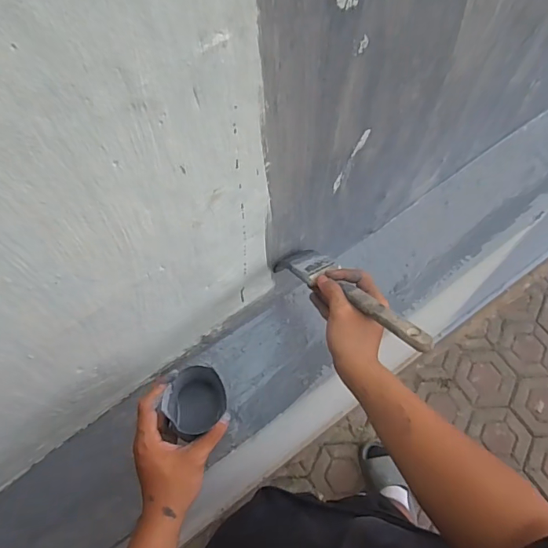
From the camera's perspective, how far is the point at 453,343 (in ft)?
4.989

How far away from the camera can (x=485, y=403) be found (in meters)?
1.436

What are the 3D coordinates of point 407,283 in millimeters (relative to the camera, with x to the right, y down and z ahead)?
(230, 16, 759)

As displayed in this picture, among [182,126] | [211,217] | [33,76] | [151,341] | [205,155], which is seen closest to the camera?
[33,76]

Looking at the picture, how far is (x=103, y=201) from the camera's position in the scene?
34.7cm

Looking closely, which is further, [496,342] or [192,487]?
[496,342]

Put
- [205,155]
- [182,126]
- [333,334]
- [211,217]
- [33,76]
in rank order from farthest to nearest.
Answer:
[333,334], [211,217], [205,155], [182,126], [33,76]

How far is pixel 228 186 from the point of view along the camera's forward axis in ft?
1.407

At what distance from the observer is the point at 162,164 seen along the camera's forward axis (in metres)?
0.357

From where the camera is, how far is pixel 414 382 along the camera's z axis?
147.2 cm

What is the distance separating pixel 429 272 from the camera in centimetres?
76.9

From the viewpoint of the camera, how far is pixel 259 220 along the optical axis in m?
0.515

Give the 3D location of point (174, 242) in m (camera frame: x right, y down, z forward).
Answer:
(-0.098, -0.031, 0.441)

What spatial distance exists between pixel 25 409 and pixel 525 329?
1567 millimetres

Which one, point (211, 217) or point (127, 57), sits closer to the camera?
point (127, 57)

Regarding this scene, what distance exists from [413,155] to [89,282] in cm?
46.9

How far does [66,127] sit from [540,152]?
2.859 ft

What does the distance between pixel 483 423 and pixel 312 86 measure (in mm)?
1377

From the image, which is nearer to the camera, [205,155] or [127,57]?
[127,57]

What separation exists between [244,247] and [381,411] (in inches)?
9.67

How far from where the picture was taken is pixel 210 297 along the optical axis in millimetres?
580

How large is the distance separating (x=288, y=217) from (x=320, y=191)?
0.166 ft

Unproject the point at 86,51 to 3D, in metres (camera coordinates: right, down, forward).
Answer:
(-0.105, -0.124, 0.257)
